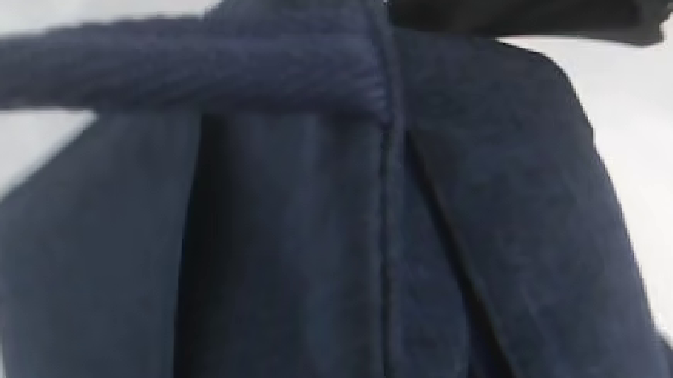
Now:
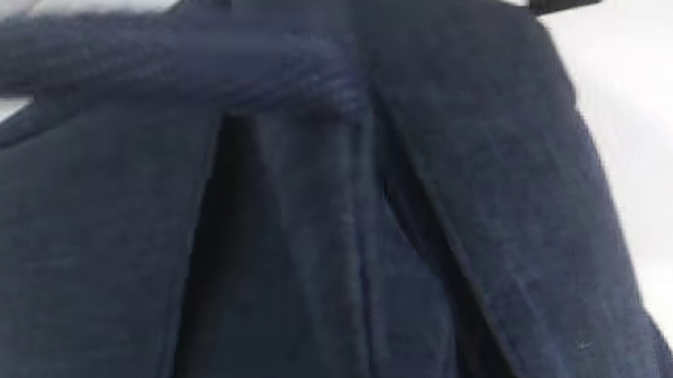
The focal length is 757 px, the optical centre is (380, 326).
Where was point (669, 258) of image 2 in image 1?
out of view
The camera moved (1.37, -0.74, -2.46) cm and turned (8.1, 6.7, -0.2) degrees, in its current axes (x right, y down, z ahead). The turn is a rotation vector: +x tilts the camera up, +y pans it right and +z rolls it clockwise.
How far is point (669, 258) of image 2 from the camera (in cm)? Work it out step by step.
Match in image 1: out of view, so can't triangulate
Depth by eye: about 49.8 cm
